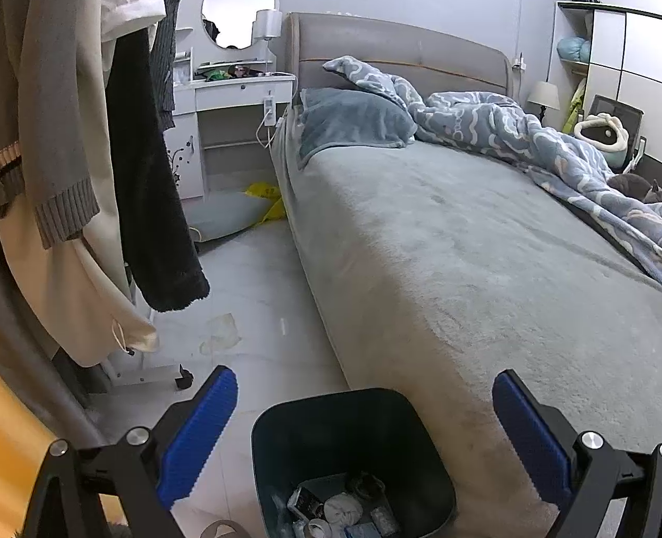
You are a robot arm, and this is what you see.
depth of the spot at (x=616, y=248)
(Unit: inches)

About 18.7 inches.

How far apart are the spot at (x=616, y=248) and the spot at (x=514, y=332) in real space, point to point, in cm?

About 45.9 centimeters.

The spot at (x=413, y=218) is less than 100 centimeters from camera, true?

Yes.

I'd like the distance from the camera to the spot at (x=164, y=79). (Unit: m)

About 0.717 meters.

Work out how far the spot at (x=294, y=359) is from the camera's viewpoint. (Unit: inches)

About 32.0 inches.

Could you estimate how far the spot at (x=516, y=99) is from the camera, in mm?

About 1894 millimeters.

